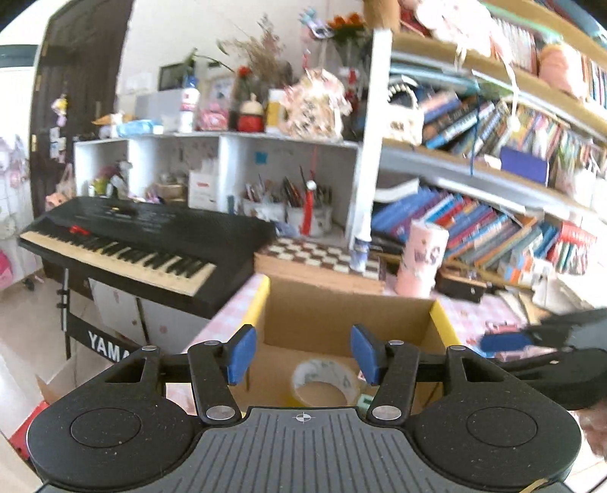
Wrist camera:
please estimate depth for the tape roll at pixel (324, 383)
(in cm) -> around 33.8 centimeters
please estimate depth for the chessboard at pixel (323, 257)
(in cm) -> around 61.5 centimeters
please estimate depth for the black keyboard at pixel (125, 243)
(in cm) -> around 61.5 centimeters
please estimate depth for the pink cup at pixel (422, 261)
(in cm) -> around 53.7 centimeters
